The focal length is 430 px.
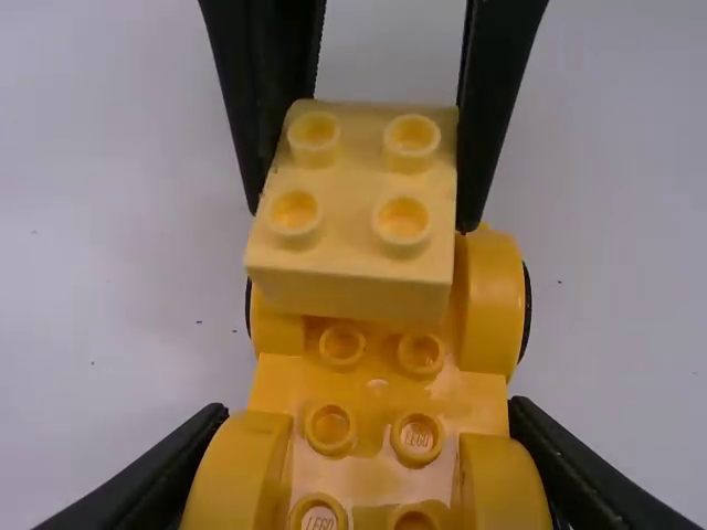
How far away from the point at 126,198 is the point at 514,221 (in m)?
0.13

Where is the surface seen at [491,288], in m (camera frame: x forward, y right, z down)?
(0.086, 0.026, 0.004)

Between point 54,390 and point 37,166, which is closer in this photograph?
point 54,390

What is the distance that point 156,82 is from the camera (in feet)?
0.59

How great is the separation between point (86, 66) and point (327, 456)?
20.0 centimetres

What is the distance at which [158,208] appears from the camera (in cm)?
14.3

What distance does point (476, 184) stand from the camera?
0.07 m

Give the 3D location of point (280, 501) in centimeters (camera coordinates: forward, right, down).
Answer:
(7.5, -1.5, 4.1)

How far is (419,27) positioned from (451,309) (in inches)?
6.06

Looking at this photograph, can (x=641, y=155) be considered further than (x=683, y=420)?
Yes

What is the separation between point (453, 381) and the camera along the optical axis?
0.09 meters

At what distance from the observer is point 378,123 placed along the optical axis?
77 millimetres

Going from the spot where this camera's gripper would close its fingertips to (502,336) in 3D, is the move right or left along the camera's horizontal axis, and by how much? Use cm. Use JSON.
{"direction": "right", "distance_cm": 2.7}

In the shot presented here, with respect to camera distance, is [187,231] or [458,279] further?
[187,231]

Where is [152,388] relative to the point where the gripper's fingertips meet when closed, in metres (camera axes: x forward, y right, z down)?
(0.016, -0.055, -0.004)

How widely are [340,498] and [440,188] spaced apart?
0.191 feet

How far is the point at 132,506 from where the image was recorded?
5.6 centimetres

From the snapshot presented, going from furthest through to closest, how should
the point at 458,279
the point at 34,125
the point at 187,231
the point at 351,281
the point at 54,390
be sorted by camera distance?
the point at 34,125 → the point at 187,231 → the point at 54,390 → the point at 458,279 → the point at 351,281

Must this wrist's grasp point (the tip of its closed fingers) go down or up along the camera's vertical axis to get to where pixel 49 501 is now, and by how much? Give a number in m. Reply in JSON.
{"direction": "down", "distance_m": 0.019}

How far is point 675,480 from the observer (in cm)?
9.5

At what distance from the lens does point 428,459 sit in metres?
0.08

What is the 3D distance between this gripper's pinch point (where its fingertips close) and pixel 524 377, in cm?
4.3

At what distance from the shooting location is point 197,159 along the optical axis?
0.15 m

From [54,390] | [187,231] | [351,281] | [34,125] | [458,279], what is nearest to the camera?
[351,281]

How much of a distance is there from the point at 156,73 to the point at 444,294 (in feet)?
0.58

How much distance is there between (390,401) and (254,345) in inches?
1.22

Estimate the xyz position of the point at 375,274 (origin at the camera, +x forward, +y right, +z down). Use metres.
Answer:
(0.065, 0.002, 0.001)
